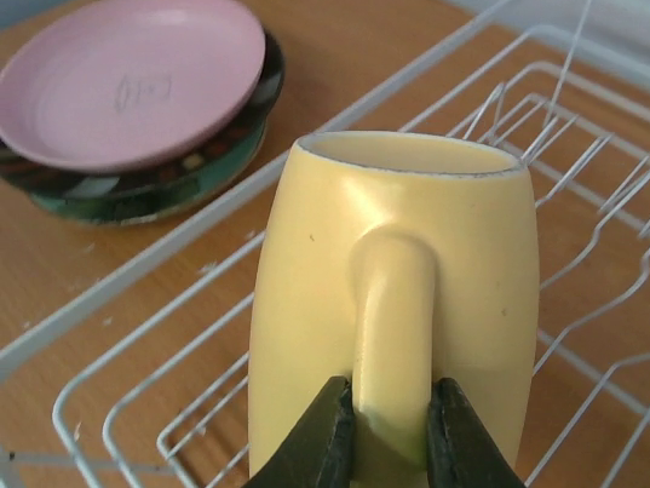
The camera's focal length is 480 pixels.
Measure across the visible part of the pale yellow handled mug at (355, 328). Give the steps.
Real size ≈ 6.9 cm
Endpoints: (253, 320), (534, 344)
Apparent size = √((534 − 253)² + (344 − 320)²) = 282 px
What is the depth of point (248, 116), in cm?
33.1
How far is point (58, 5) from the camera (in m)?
0.537
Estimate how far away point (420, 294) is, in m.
0.085
